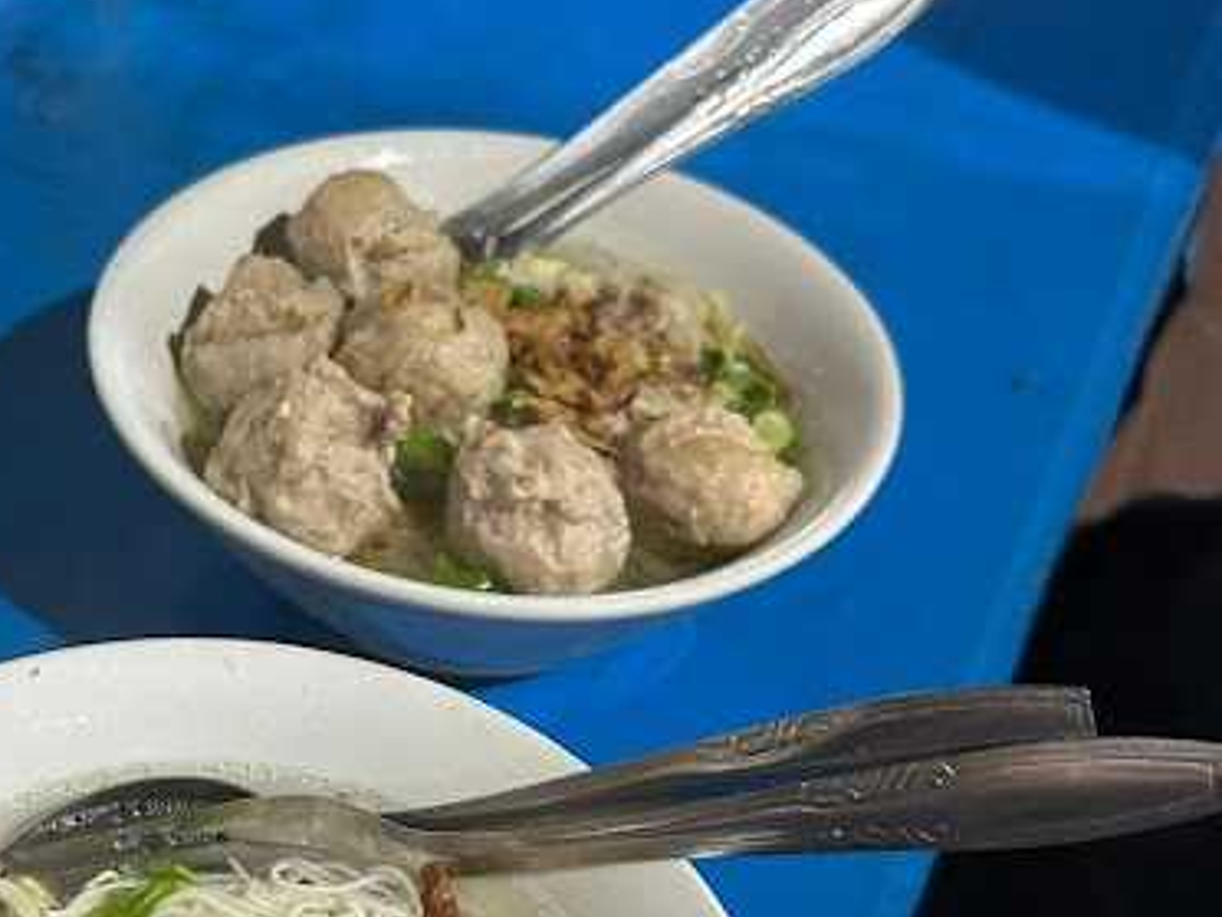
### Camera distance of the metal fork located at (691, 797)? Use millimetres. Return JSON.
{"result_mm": 414}

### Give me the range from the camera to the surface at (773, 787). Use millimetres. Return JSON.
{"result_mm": 408}

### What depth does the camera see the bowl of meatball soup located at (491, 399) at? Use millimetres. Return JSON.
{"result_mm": 528}

